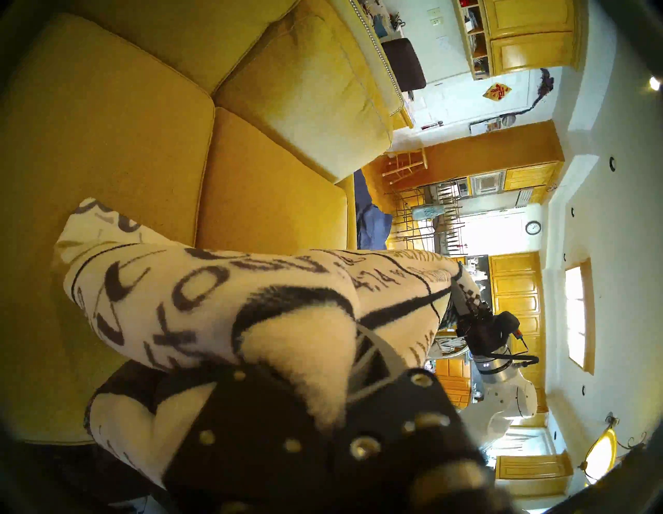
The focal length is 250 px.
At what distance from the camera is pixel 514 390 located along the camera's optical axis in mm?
440

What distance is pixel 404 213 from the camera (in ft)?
13.490

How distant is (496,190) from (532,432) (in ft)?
15.038

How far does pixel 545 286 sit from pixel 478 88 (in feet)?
13.278

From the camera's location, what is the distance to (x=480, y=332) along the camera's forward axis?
0.462m

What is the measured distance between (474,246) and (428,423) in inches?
228.25

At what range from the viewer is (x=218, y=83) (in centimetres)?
56.1

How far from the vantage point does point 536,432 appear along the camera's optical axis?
12.351ft

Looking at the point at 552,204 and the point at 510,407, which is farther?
the point at 552,204

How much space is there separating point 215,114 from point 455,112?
10.906ft

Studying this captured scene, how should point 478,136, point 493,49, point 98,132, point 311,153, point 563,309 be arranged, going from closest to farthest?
point 98,132 → point 311,153 → point 493,49 → point 478,136 → point 563,309

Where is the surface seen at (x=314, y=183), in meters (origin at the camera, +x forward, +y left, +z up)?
(0.813, 0.051, 0.244)

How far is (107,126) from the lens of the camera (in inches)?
12.19

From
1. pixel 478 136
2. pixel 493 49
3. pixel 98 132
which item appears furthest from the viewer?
pixel 478 136

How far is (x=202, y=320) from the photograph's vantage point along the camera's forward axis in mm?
85

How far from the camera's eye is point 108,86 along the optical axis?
305 millimetres

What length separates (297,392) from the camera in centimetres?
7.5

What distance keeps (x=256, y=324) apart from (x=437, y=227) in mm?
3864

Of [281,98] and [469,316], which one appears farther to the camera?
[281,98]

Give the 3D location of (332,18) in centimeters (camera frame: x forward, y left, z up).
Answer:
(54.4, -0.5, 61.3)

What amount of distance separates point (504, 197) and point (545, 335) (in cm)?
299.0

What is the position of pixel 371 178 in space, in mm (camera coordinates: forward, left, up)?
(3204, -530, 1021)
